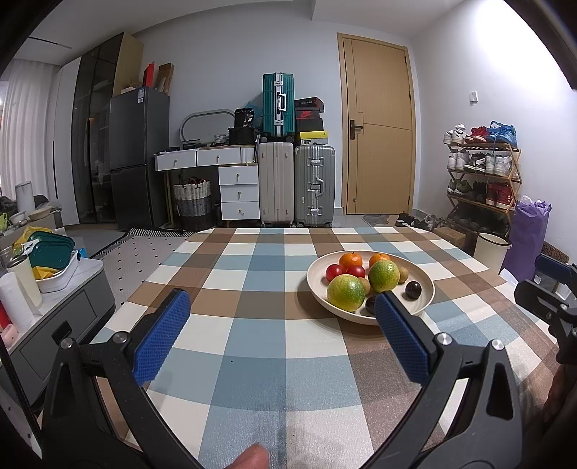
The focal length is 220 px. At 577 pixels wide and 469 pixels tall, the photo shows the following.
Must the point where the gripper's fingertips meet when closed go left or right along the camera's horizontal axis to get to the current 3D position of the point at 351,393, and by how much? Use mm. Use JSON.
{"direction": "right", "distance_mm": 63}

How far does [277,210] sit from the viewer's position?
1945 mm

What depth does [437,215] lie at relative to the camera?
2.009 m

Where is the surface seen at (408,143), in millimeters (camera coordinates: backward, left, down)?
(-2229, -1525, -996)

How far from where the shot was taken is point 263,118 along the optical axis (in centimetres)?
177.3

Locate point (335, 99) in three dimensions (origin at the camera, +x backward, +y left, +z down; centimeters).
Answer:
(-208.0, -57.8, -137.4)

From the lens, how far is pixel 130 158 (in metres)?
1.716

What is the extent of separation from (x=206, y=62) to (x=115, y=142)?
1.321m

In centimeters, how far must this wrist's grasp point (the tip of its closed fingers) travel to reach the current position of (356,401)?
13.7

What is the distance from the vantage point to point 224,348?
0.210 m

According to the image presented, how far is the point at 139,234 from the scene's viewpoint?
6.071 ft

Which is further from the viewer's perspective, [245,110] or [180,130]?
[180,130]

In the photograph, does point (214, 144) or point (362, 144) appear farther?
point (362, 144)

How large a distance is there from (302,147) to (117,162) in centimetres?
183.1

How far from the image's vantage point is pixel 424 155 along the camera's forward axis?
2.172 m

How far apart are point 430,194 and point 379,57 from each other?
5.774 feet

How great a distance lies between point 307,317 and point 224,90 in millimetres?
2450

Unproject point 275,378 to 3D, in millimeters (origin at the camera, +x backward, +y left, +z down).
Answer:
(-174, 6, 144)

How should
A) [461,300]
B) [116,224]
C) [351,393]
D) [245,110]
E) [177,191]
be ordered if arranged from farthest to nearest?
[116,224], [177,191], [245,110], [461,300], [351,393]

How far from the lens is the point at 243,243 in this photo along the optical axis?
0.510m

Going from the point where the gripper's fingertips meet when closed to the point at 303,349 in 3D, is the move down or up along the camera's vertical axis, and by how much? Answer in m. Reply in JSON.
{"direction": "down", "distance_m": 0.098}

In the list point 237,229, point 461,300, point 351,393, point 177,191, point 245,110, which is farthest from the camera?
point 177,191

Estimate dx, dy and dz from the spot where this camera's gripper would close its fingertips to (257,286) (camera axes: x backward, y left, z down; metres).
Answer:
(-0.204, 0.039, 0.060)

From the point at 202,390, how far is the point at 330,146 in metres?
1.910

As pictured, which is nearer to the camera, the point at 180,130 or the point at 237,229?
the point at 237,229

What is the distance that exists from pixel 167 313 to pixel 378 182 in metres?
2.633

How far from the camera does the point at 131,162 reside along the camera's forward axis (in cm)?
172.9
